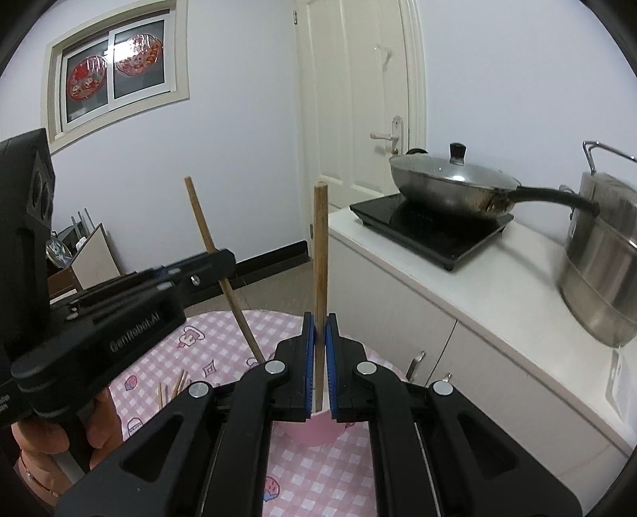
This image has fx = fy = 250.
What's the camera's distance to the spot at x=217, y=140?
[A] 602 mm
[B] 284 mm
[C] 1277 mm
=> C
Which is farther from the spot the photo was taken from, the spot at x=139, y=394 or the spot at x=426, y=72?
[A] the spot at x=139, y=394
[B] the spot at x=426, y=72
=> B
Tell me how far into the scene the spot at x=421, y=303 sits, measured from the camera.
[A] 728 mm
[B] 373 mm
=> B
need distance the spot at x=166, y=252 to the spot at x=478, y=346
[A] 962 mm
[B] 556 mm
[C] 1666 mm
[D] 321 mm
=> C
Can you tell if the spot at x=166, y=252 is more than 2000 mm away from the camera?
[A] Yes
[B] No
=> B
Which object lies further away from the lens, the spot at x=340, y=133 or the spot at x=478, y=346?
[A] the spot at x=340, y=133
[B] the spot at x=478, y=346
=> A
